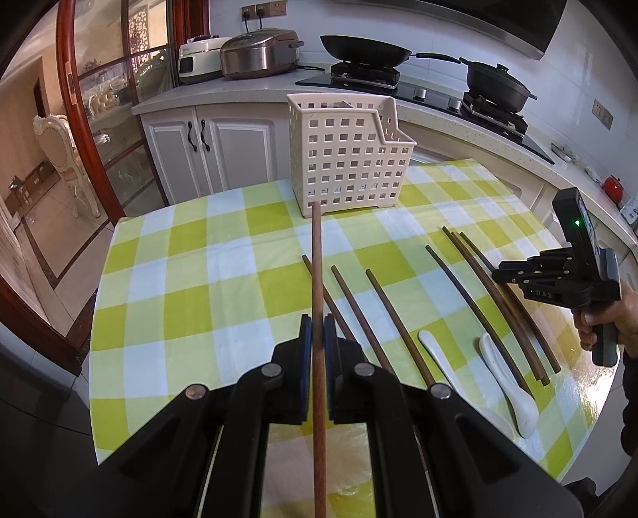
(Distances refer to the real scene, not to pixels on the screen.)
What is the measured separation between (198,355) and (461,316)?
27.6 centimetres

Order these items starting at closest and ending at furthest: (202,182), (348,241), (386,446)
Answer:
(386,446)
(348,241)
(202,182)

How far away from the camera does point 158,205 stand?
1.276 metres

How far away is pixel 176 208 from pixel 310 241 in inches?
8.81

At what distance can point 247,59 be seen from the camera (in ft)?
2.095

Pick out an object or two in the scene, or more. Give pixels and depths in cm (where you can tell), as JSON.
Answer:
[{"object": "wooden chopstick", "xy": [318, 279]}, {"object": "checkered table", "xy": [180, 286], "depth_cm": 24.7}, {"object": "white perforated basket", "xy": [349, 155], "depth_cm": 26.1}]

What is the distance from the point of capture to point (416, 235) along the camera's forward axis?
1.025 feet

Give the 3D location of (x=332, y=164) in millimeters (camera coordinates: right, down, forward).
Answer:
(17, -112, 265)

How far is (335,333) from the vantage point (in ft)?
0.348

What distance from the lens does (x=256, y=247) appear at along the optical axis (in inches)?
11.31

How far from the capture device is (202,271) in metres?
0.262

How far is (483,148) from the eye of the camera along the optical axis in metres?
0.458

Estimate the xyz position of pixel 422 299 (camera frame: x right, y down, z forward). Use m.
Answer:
(0.114, 0.041, 0.248)

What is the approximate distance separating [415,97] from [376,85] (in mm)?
153

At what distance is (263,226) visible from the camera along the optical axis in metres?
0.310

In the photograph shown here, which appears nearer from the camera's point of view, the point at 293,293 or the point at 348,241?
the point at 293,293

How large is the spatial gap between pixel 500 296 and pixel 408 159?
214 millimetres

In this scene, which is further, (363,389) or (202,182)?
(202,182)
